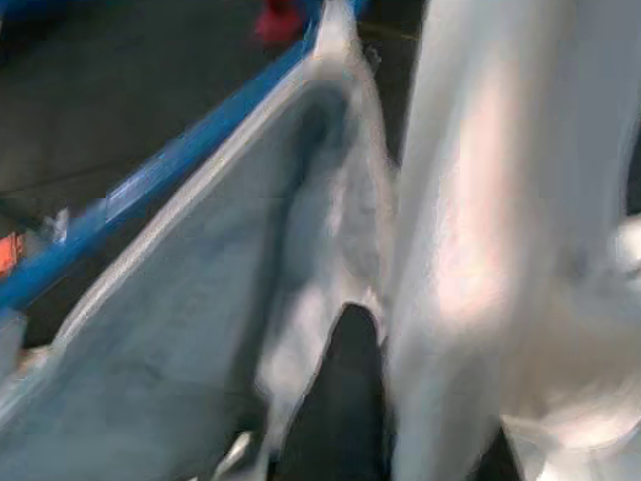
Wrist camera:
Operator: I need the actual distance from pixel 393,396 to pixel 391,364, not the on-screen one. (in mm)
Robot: 4 millimeters
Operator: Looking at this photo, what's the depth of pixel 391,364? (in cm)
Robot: 6.6 centimeters
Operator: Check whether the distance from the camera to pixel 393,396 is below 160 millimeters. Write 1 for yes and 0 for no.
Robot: 1
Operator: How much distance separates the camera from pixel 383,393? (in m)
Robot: 0.067 meters
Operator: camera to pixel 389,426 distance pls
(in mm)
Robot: 65 millimeters
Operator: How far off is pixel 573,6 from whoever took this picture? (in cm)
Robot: 7.2 centimeters
